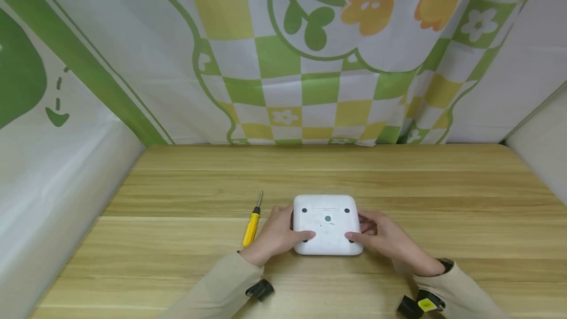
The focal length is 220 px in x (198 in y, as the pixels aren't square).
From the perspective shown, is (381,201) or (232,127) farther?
(232,127)

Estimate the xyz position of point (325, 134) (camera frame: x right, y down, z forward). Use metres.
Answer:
(0.085, -0.066, 0.528)

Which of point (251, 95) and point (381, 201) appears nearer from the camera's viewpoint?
point (251, 95)

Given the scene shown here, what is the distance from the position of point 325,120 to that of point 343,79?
106mm

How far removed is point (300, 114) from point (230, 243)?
1.043 feet

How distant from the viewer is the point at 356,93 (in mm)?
430

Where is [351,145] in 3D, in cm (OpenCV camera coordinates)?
(17.3, -4.1, 61.1)

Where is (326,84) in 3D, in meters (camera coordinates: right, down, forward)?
(0.068, -0.156, 0.413)

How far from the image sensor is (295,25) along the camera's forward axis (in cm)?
33.4

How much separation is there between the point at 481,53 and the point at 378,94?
186mm

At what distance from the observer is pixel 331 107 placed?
454 millimetres

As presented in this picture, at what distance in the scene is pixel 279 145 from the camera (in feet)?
2.02

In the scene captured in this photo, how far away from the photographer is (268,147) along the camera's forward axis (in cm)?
61.1

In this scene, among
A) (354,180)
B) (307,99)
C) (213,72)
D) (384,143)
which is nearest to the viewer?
(213,72)

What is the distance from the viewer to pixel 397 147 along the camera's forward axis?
1.981 feet

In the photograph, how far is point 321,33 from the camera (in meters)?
0.34

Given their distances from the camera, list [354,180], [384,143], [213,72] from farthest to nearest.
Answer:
[384,143] > [354,180] > [213,72]

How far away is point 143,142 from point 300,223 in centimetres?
50.5

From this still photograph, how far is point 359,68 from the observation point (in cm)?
39.1

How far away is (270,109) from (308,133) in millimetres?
121

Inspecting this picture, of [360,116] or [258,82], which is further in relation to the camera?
[360,116]

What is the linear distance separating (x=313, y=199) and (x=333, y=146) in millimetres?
217

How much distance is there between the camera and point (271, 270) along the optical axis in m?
0.39
